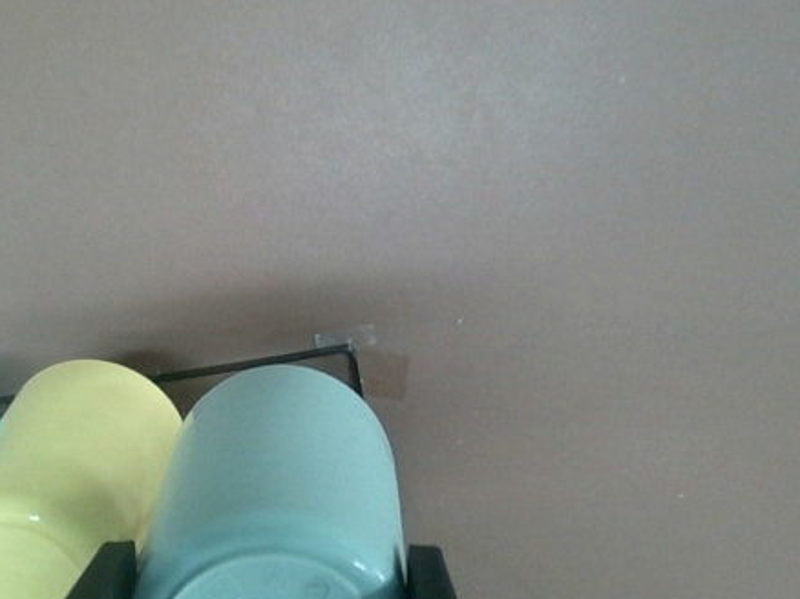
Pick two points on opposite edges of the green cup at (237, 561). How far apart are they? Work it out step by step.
Physical size ≈ 5.2 cm
Endpoints: (143, 561), (406, 561)
Size in the image = 406 − 143 = 263 px
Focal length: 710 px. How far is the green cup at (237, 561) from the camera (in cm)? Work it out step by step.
Distance = focal length × physical size / size in the image = 710 × 5.2 / 263 = 14.0 cm
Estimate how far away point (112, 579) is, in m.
0.139
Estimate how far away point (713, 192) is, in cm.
34.2
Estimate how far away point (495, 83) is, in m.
0.336
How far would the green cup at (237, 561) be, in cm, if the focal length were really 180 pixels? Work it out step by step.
Distance = focal length × physical size / size in the image = 180 × 5.2 / 263 = 3.6 cm
